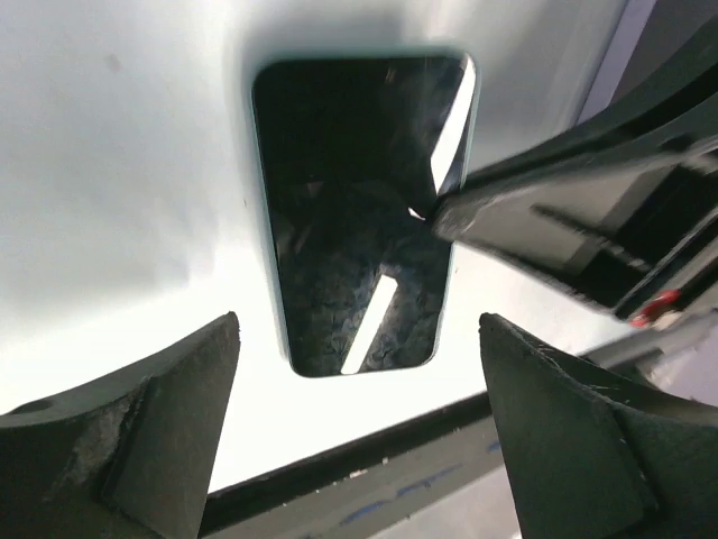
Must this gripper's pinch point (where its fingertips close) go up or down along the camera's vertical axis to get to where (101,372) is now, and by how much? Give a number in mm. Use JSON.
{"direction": "down", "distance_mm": 19}

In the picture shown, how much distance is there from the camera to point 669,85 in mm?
150

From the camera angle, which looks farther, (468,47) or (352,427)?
(352,427)

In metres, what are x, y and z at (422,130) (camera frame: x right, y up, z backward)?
(0.020, 0.048, -0.146)

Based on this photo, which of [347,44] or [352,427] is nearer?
[347,44]

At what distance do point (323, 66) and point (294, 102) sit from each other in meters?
0.014

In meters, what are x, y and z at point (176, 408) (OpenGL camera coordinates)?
(-0.043, -0.031, -0.100)

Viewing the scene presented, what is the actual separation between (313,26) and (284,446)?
0.212 m

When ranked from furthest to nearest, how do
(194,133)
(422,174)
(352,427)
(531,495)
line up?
(352,427) > (422,174) > (194,133) > (531,495)

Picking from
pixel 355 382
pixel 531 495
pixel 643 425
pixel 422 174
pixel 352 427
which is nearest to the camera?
pixel 643 425

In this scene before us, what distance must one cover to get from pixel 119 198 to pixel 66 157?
0.017 metres

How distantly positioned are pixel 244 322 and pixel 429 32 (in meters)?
0.133

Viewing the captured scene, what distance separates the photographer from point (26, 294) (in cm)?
13.1

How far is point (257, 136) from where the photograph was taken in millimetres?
140

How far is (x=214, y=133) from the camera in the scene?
0.444ft

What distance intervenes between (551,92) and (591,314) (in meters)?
0.257

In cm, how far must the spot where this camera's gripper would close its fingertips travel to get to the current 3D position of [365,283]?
3.6

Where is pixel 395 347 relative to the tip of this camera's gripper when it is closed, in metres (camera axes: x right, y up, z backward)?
(0.018, -0.018, -0.063)

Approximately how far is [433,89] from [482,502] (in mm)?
557

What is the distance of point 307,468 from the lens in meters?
0.288

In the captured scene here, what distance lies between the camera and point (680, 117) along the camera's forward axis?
13.8 centimetres

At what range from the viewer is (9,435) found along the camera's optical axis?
5.4cm

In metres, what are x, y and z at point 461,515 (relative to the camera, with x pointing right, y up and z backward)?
(0.122, -0.300, -0.537)

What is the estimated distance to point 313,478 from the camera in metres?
0.295

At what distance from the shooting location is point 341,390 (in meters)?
0.249

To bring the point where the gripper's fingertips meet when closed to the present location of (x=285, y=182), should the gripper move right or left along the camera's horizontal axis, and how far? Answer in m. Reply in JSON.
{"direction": "left", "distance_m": 0.025}

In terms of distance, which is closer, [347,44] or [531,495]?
[531,495]
